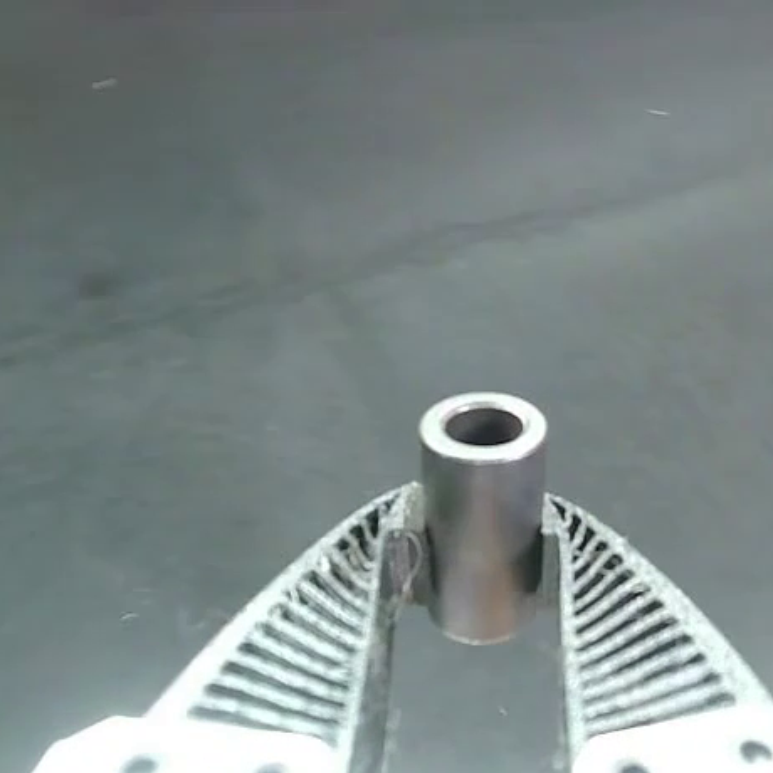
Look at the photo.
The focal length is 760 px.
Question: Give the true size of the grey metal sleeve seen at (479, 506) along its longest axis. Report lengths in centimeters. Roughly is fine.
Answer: My estimate is 4 cm.

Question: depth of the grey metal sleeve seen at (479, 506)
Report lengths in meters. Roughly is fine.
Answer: That's 0.12 m.

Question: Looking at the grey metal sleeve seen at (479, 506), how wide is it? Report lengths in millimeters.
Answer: Just about 19 mm.

